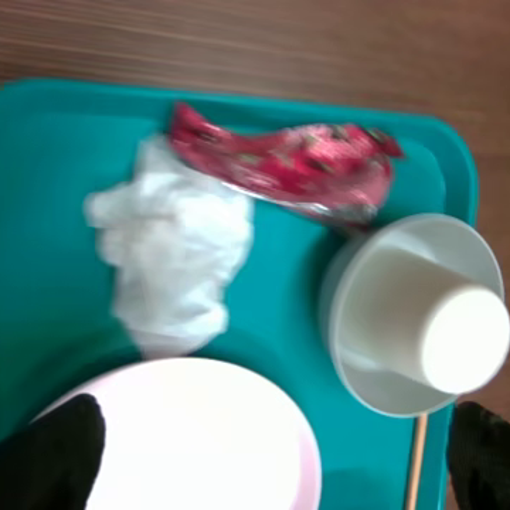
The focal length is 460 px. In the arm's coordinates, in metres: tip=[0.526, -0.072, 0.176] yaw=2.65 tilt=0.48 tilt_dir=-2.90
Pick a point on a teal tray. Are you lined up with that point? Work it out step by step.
Teal tray: at (44, 136)
Going straight down, the gripper lands at: (167, 279)
Error right in the picture ≈ -0.056 m
Error up in the picture ≈ 0.072 m
Picture right, in the arm's axes = (cos(yaw), sin(yaw)) = (cos(2.65), sin(2.65)) = (-0.882, 0.472)
Picture up, in the arm's axes = (-sin(yaw), cos(yaw)) = (-0.472, -0.882)
Move = error right * picture right + error up * picture up = -0.056 * (-0.882, 0.472) + 0.072 * (-0.472, -0.882) = (0.015, -0.090) m
Target = tip + move = (0.526, -0.072) + (0.015, -0.090) = (0.541, -0.162) m
Length of the move = sqrt(0.015^2 + (-0.090)^2) = 0.091 m
Lined up (within 0.02 m)? 0.091 >= 0.02, so no
